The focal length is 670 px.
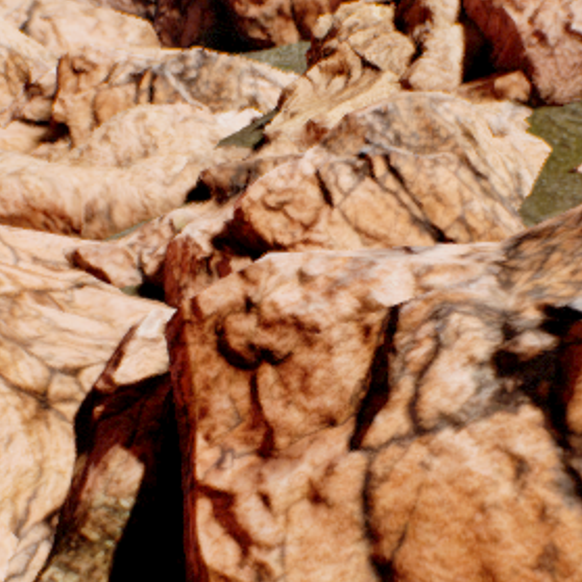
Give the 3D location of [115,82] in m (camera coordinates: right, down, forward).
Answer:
(-9.69, -11.49, 38.30)

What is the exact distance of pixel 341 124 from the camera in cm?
1491

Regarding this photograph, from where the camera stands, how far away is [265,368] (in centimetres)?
848

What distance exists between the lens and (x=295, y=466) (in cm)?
722

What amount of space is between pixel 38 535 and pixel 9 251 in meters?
8.47

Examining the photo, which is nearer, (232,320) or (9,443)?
(232,320)

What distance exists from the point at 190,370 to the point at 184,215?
27.1ft

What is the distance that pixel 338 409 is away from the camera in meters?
7.63

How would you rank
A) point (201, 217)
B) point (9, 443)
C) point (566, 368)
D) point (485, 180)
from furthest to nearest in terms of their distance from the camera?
1. point (201, 217)
2. point (485, 180)
3. point (9, 443)
4. point (566, 368)

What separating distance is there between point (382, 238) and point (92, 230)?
27.2ft

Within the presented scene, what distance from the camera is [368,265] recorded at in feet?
28.2

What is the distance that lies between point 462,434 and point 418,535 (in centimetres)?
107

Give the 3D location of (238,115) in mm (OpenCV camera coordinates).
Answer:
(-1764, -5988, 23572)

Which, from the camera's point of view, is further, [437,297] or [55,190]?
[55,190]

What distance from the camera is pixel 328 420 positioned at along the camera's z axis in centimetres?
765

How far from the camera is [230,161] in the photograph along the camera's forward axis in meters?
19.0

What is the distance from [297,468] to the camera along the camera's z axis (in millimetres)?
7151

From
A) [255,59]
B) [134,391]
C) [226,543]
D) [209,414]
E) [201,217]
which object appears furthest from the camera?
[255,59]

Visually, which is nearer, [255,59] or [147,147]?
[147,147]

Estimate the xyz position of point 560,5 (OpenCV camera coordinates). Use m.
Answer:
(6.91, -7.25, 17.31)

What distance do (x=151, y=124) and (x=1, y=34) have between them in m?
36.7

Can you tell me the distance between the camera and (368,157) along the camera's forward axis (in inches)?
544

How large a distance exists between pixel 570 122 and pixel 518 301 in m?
10.9
